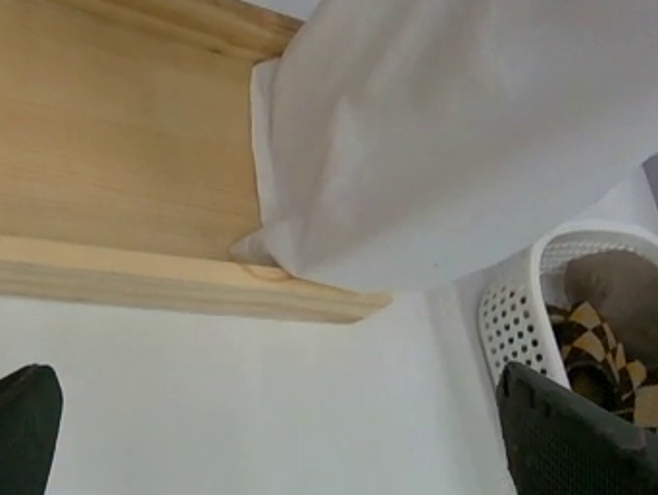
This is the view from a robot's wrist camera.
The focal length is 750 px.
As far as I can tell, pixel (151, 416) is 46 cm from the camera.
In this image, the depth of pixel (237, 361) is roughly 51 cm.
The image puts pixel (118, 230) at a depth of 49 cm.
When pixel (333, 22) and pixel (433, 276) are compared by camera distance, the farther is pixel (333, 22).
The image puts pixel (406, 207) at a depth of 44 cm.
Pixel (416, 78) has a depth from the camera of 49 cm.
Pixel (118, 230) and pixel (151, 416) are 13 cm apart.
